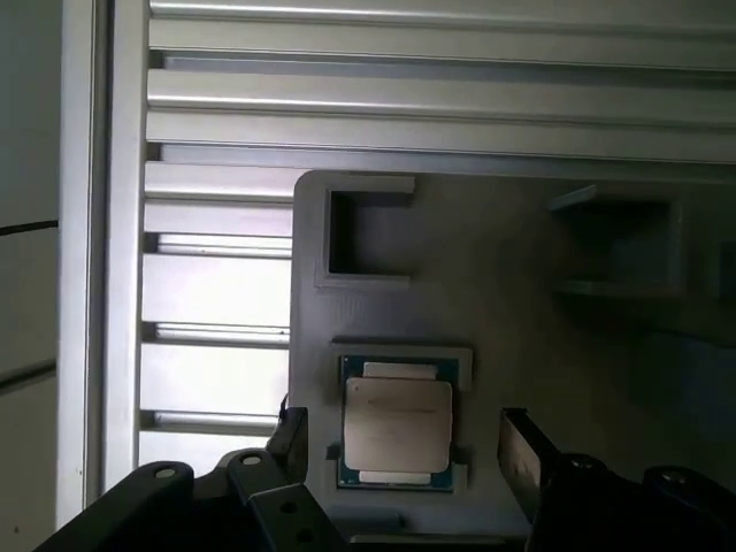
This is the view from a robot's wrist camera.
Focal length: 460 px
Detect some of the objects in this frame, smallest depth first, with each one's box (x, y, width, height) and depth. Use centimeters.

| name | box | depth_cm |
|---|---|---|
| silver CPU processor | [344, 376, 109, 109] | 17.9 |
| gray plastic tray | [290, 171, 401, 364] | 19.1 |

